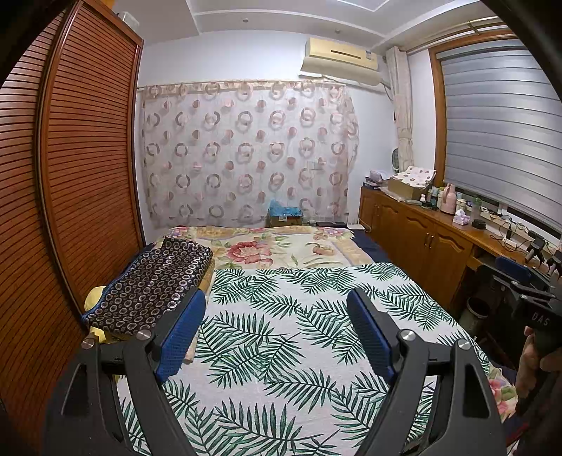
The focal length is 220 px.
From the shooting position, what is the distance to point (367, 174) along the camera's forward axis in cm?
221.4

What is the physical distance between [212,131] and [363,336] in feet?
7.15

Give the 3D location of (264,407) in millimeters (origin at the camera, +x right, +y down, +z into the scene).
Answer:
(-15, 233, 230)

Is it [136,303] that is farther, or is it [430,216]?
[430,216]

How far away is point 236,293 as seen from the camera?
1.556ft

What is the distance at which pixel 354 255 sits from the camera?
1197 millimetres

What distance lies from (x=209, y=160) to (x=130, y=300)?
75.22 inches

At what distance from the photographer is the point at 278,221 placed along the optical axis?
2021 millimetres

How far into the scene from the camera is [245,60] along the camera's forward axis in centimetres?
162.2

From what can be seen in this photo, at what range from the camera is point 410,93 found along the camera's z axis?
1.57 meters

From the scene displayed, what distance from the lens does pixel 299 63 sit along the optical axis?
5.519 feet

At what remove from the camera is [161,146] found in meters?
1.84

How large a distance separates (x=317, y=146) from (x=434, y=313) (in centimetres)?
198.1

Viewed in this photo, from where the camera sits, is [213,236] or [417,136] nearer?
[213,236]

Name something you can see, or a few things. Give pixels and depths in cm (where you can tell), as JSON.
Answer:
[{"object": "floral bedcover", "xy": [267, 246], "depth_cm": 130.4}, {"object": "patterned curtain", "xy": [246, 151], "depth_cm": 198.6}, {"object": "wooden cabinet", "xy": [422, 235], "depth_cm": 136.8}, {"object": "slatted wooden wardrobe", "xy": [70, 168]}]

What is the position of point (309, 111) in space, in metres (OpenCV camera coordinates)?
(0.341, -1.256, 1.895)

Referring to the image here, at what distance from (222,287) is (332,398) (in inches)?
13.65
